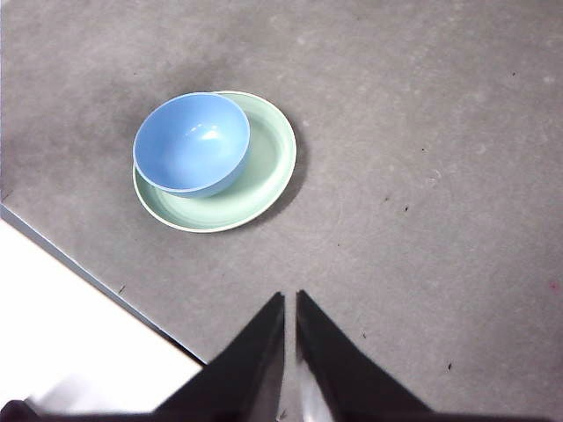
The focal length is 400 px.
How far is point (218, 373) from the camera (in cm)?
7.8
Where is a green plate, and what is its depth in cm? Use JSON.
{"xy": [222, 211], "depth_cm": 46.3}
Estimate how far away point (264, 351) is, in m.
0.09
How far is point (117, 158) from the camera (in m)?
0.52
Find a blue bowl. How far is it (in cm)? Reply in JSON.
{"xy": [190, 147], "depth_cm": 50.4}
